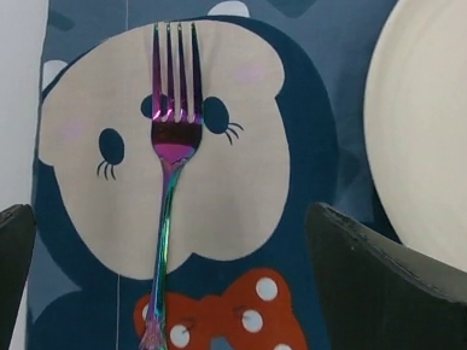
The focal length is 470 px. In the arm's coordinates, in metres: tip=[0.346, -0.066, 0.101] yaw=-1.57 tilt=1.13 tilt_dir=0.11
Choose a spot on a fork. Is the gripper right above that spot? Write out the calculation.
Fork: at (177, 128)
Going straight down, the gripper lands at: (205, 236)
Gap right in the picture: about -0.013 m
Gap up in the picture: about 0.054 m
Picture right, in the arm's axes = (cos(yaw), sin(yaw)) = (cos(-1.57), sin(-1.57)) = (0.001, -1.000)
Picture up, in the arm's axes = (-sin(yaw), cos(yaw)) = (1.000, 0.001)
Move = gap right * picture right + gap up * picture up = -0.013 * (0.001, -1.000) + 0.054 * (1.000, 0.001) = (0.054, 0.013) m
Target = tip + move = (0.346, -0.066) + (0.054, 0.013) = (0.400, -0.053) m
Length of the move = sqrt(0.054^2 + 0.013^2) = 0.056 m
Lined up (within 0.02 m)? 0.056 >= 0.02, so no
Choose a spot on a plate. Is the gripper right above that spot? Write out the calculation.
Plate: at (454, 94)
Going straight down, the gripper lands at: (205, 236)
Gap right in the picture: about 0.114 m
Gap up in the picture: about 0.060 m
Picture right, in the arm's axes = (cos(yaw), sin(yaw)) = (cos(-1.57), sin(-1.57)) = (0.001, -1.000)
Picture up, in the arm's axes = (-sin(yaw), cos(yaw)) = (1.000, 0.001)
Move = gap right * picture right + gap up * picture up = 0.114 * (0.001, -1.000) + 0.060 * (1.000, 0.001) = (0.060, -0.114) m
Target = tip + move = (0.346, -0.066) + (0.060, -0.114) = (0.406, -0.180) m
Length of the move = sqrt(0.060^2 + (-0.114)^2) = 0.129 m
Lined up (within 0.02 m)? 0.129 >= 0.02, so no
